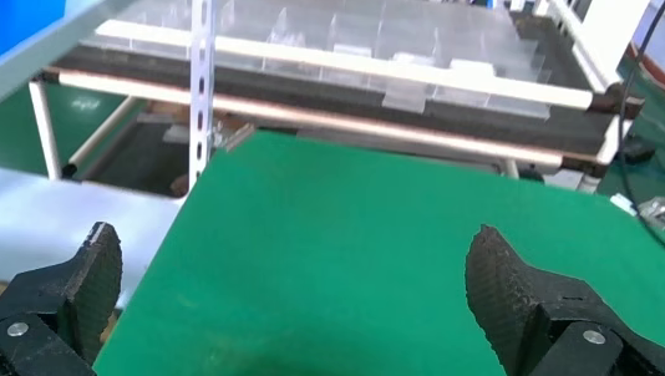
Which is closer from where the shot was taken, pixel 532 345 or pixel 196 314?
pixel 532 345

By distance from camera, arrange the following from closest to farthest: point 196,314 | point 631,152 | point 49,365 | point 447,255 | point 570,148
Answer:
point 49,365 < point 196,314 < point 447,255 < point 570,148 < point 631,152

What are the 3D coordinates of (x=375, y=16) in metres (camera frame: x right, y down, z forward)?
(0.088, -0.366, 1.198)

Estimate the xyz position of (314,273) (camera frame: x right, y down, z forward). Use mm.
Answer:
(-21, 95, 600)

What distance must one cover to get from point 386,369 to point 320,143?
0.391 meters

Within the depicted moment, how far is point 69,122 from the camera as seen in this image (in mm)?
1948

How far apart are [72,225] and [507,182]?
63.8 cm

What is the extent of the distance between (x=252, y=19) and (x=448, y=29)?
418 millimetres

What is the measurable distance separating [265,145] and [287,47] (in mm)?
270

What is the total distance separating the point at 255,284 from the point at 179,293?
81 millimetres

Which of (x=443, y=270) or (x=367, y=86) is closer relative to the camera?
(x=443, y=270)

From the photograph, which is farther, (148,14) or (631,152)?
(631,152)

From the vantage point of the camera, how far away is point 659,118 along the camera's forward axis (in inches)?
120.93

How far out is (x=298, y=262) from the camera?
2.002ft

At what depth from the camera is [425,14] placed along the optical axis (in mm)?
1261

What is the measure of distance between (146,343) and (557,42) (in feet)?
3.539

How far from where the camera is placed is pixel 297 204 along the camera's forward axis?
0.692 meters

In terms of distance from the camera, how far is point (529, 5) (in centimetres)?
155.5

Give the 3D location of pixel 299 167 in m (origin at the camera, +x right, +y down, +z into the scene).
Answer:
(-0.048, -0.028, 0.762)

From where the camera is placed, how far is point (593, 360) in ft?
0.341

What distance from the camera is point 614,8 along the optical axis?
150.7cm

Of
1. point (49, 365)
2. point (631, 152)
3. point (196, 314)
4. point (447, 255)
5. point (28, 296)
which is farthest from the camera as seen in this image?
point (631, 152)

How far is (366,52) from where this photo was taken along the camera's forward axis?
1.035m
